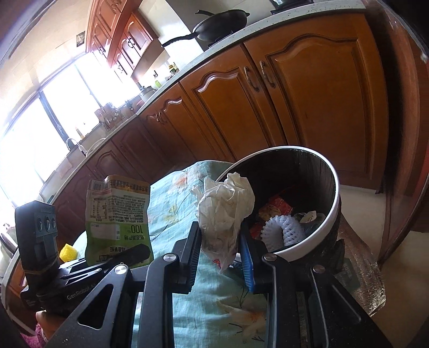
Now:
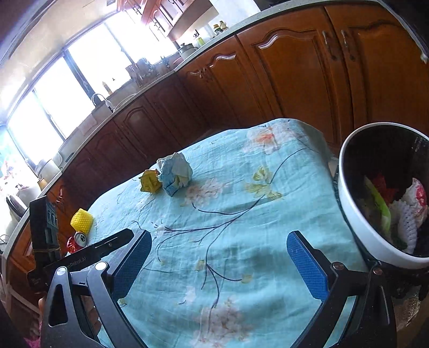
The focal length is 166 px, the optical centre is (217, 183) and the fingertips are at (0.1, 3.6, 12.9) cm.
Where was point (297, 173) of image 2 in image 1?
[190, 205]
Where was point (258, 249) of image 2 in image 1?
[160, 253]
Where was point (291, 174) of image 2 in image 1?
[186, 206]
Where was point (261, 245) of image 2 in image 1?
[161, 250]
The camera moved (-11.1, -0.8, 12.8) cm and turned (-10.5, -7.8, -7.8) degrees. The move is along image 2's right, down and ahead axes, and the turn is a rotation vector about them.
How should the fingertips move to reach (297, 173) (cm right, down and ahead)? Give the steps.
Same point in image 1: (190, 205)
Lens distortion: too large to triangulate
Depth: about 19.2 cm
Right of the camera: about 10.1 cm
Down from the camera: about -1.2 cm
Offset = (right, down, depth) - fingertips = (10.1, -1.2, 19.2) - (0.1, 3.6, 12.9) = (10.0, -4.8, 6.3) cm
Would closing now pinch that exact spot? no
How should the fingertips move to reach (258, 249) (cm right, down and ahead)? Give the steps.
Same point in image 1: (160, 253)
Lens distortion: too large to triangulate
Depth: about 15.2 cm
Right of the camera: about 4.1 cm
Down from the camera: about 6.6 cm
Offset = (right, down, depth) - fingertips = (4.1, 6.6, 15.2) - (0.1, 3.6, 12.9) = (4.0, 3.0, 2.3) cm
Would closing now pinch that exact spot? no
